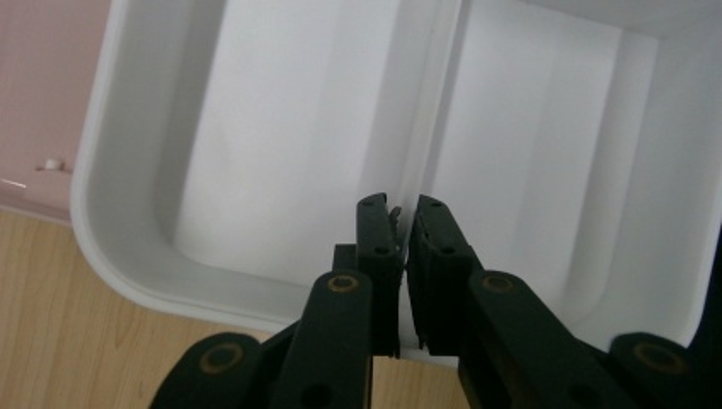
Q: Guess how far pixel (x=77, y=389) is from the lens. Measure in centimetres. Leave out the unit.
A: 28.5
Q: Guess how far pixel (x=17, y=282) is from the lens. Measure in centimetres. Leave out the unit.
A: 28.8
Q: Guess how far pixel (x=314, y=40) is from the lens. Measure in centimetres. Leave out the unit.
A: 18.8
Q: Guess how far pixel (x=46, y=312) is from the lens. Measure in centimetres. Leave out the unit.
A: 28.7
